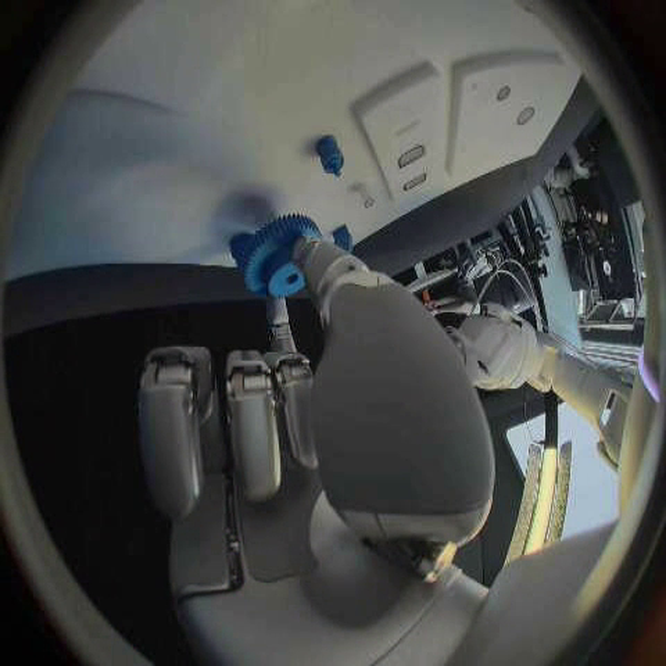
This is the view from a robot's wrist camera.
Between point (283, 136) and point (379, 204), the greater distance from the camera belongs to point (379, 204).
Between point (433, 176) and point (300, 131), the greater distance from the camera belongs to point (433, 176).
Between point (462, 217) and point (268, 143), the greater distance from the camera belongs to point (462, 217).
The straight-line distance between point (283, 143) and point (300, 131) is 1.1 cm.
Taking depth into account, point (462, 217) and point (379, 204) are 23.8 cm apart.
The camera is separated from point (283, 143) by 8.5 cm.
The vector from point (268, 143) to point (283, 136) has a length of 0.9 cm.
